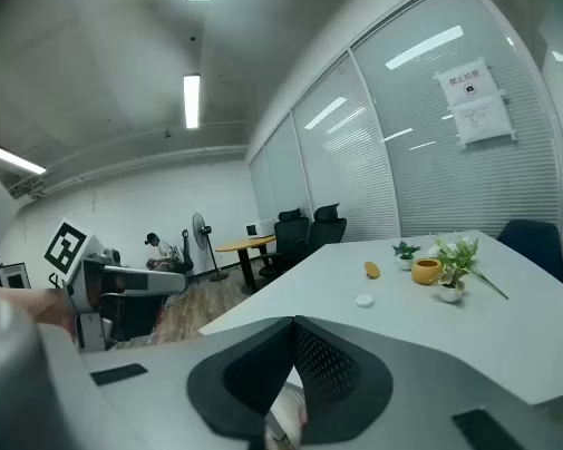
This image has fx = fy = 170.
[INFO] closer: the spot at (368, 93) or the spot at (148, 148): The spot at (368, 93)
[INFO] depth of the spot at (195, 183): 377 cm
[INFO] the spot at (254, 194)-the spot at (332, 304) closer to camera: The spot at (332, 304)
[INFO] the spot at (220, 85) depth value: 240 cm
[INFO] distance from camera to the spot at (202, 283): 335 cm
